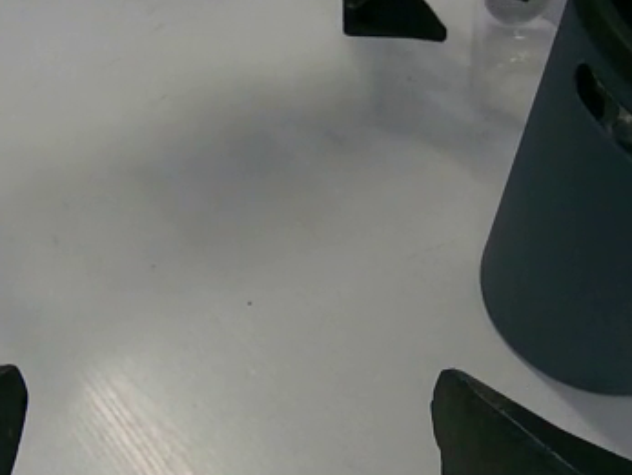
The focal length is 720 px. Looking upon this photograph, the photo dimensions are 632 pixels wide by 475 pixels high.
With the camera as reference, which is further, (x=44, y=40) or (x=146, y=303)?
(x=44, y=40)

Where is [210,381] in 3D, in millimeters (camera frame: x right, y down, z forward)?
(-69, 93, 456)

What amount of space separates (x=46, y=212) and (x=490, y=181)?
0.34m

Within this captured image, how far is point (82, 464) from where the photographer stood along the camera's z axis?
420 mm

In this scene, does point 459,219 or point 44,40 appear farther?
point 44,40

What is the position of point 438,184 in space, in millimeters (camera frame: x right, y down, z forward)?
(91, -39, 553)

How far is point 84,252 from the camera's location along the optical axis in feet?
1.66

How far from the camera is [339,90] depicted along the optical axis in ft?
1.99

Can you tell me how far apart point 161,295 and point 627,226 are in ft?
0.97

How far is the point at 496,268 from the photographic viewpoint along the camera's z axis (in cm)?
46.5

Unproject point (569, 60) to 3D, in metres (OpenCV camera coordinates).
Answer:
(0.108, -0.075, 0.324)

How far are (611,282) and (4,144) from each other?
451 millimetres

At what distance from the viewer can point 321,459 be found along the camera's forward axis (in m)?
0.43

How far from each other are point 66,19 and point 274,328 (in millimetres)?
366

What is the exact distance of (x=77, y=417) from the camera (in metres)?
0.44

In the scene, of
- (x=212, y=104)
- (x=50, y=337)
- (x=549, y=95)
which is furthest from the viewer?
(x=212, y=104)

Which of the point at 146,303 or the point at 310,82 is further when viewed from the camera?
the point at 310,82

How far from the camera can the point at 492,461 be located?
112 millimetres

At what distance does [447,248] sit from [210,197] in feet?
0.58

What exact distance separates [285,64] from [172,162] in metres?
0.14

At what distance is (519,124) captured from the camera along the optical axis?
0.59 metres

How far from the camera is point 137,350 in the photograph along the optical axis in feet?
1.53

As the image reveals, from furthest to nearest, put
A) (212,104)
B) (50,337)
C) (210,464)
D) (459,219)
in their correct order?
(212,104) > (459,219) > (50,337) > (210,464)
